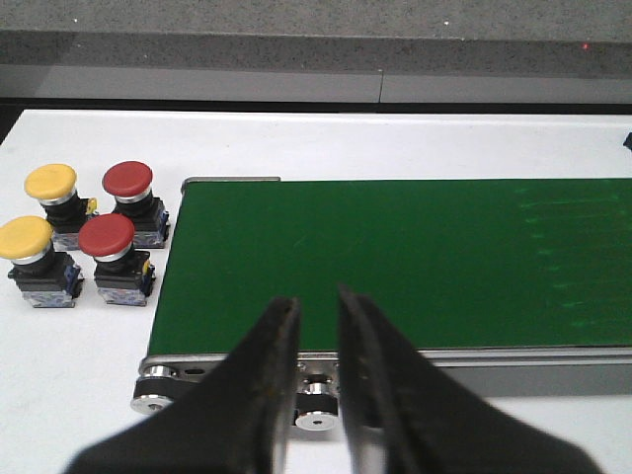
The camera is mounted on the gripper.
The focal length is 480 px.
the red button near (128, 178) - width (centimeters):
4
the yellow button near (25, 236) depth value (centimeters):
34
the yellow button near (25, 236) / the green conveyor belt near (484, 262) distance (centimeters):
32
